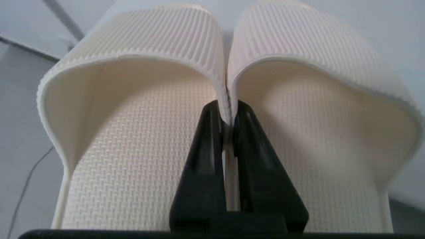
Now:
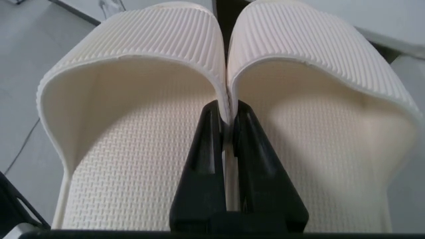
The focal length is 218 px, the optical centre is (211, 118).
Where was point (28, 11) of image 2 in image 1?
out of view
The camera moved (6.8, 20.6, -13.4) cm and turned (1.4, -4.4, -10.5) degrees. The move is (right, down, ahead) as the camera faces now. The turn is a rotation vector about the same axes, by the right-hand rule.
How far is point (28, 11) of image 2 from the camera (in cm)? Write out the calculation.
In image 1: out of view, so can't triangulate
Estimated depth ~ 142.5 cm
